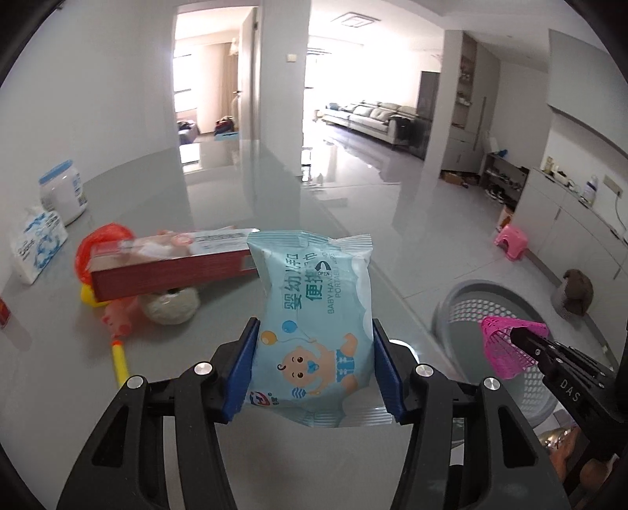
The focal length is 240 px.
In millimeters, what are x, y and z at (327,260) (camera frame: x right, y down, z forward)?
(6, -1, 115)

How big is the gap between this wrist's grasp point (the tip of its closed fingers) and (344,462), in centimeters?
12.6

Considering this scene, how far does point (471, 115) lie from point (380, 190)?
2208mm

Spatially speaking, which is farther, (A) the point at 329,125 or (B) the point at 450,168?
(A) the point at 329,125

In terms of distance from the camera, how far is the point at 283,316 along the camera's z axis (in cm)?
10.3

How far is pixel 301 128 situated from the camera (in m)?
2.086

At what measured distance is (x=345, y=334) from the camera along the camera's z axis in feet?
0.335

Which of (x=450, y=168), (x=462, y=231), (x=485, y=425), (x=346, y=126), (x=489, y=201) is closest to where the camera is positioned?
(x=485, y=425)

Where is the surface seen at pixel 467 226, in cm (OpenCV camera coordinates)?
(152.7, -35.8, 203.2)

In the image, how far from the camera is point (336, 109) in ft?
18.677

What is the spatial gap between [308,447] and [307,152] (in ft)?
12.111

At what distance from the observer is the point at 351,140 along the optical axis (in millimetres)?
4345

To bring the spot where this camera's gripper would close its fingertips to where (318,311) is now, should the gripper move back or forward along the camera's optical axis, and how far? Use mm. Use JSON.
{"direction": "back", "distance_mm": 26}

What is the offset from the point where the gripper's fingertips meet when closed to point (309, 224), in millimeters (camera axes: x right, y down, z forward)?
(-8, -97, 265)

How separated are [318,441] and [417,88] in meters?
5.042

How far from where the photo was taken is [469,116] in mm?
2549

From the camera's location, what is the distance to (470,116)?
2553mm

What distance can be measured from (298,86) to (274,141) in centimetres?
59.4

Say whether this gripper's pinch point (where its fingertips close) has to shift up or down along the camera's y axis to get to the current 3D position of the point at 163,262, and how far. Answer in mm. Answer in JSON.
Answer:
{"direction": "up", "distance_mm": 35}

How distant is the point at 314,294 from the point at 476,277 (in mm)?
1798

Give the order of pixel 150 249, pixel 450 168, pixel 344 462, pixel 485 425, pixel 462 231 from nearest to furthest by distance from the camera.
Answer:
pixel 485 425, pixel 344 462, pixel 150 249, pixel 462 231, pixel 450 168

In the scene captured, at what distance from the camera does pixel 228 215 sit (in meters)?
0.407

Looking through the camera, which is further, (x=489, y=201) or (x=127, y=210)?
(x=489, y=201)

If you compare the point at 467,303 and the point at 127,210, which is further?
the point at 127,210

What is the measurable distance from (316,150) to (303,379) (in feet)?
12.966

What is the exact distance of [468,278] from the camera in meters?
1.450

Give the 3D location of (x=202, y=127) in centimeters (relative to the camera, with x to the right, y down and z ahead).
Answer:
(-264.4, -319.5, 459.8)
